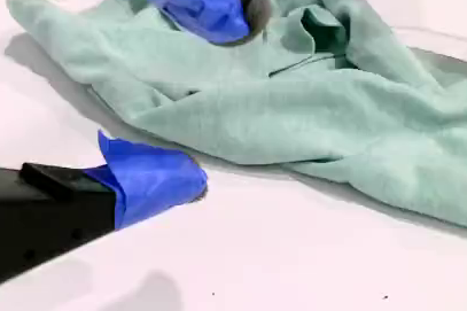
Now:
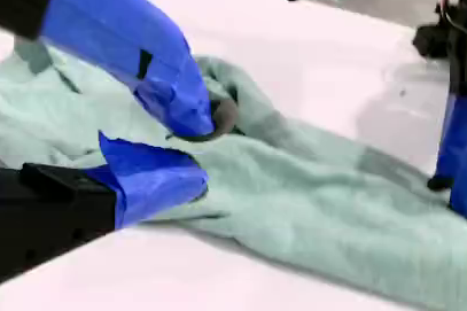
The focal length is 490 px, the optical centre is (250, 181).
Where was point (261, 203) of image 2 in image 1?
[378, 145]
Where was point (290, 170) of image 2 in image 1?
[414, 106]
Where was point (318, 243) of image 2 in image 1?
[450, 190]
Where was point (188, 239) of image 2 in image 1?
[295, 184]
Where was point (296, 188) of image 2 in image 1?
[420, 127]
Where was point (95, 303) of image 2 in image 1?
[203, 248]
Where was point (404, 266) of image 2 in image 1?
out of view
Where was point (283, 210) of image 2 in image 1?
[406, 152]
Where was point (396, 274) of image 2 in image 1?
out of view
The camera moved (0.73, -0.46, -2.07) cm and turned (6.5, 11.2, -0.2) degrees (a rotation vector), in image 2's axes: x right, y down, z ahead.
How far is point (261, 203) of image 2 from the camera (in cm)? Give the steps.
In image 1: (378, 145)
Lens distortion: small
Without the rotation = (378, 145) rotated by (-6.5, -11.2, 0.2) degrees = (279, 201)
Disparity in x = 279 − 261 = 18 px
Pixels from centre = 279 − 250 = 29 px
Depth = (focal length × move right − pixels from centre × move ahead) ÷ disparity = (490 × 0.73 − 29 × (-2.07)) ÷ 18 = (357.7 − (-60.03)) ÷ 18 = 417.73 ÷ 18 = 23.2 cm
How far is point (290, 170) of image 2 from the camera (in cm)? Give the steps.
In image 1: (414, 106)
Lens distortion: too large to triangulate
Depth ≈ 24.9 cm
